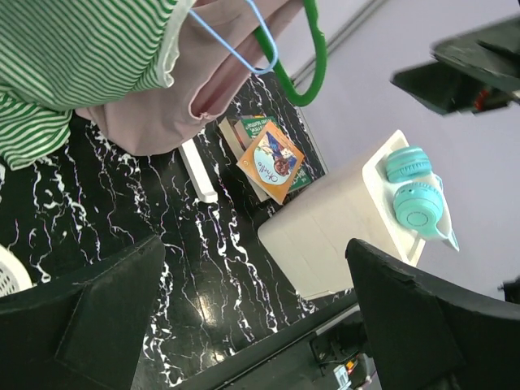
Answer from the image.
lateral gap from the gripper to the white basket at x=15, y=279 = 10 inches to the left.
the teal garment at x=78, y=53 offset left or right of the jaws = 8 inches to the left.
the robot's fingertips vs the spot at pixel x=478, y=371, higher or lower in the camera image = Higher.
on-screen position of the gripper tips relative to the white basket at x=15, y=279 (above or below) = Above.
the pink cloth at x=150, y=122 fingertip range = 16 inches.
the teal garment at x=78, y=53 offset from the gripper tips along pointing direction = 11 inches.
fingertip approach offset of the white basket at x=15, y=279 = 3 inches.
